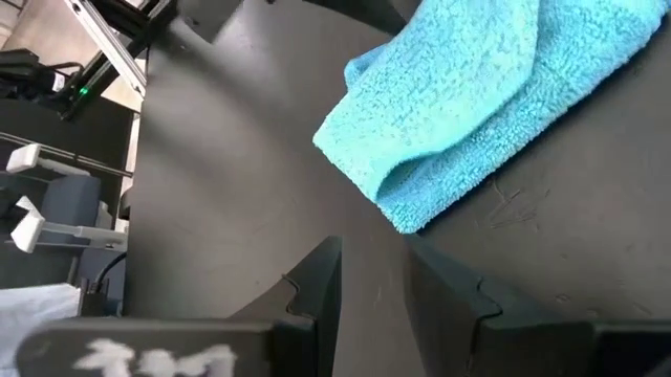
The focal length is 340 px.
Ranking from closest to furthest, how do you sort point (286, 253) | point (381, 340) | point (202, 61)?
1. point (381, 340)
2. point (286, 253)
3. point (202, 61)

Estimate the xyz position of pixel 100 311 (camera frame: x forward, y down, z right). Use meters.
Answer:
(0.333, 0.120, -0.235)

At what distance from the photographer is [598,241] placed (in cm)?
14.0

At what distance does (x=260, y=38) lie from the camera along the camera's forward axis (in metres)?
0.342

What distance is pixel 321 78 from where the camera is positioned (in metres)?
0.271

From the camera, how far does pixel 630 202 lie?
0.453 ft

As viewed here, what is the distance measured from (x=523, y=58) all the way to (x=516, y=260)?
0.093m

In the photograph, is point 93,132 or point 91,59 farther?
point 93,132

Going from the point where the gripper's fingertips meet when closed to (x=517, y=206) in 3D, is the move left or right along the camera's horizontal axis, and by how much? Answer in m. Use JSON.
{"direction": "right", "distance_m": 0.076}

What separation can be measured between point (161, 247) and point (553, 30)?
0.353 m

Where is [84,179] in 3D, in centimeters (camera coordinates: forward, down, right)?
(144.9, -4.9, -109.2)

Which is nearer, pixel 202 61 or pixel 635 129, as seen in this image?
pixel 635 129

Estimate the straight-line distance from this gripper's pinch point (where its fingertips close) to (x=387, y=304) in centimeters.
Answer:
9.1

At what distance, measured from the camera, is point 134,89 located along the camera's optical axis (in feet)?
1.567

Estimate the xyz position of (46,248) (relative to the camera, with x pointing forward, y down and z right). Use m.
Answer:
(1.286, 0.222, -1.115)

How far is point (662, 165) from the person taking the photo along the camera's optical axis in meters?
0.136

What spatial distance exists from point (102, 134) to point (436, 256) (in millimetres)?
2859

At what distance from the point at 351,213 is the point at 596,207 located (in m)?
0.126

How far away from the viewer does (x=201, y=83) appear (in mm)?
386

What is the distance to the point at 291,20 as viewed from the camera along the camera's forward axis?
319mm

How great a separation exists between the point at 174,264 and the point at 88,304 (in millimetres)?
103

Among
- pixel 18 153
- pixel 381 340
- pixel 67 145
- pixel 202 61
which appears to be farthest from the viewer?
pixel 67 145

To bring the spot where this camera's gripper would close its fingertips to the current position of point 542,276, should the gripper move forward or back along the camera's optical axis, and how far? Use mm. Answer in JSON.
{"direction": "forward", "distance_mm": 39}

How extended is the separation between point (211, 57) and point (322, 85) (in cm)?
19.7

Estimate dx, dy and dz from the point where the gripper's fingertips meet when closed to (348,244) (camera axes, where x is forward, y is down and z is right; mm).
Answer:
(103, 15, -3)

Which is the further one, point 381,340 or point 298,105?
point 298,105

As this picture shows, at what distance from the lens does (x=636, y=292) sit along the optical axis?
0.130 metres
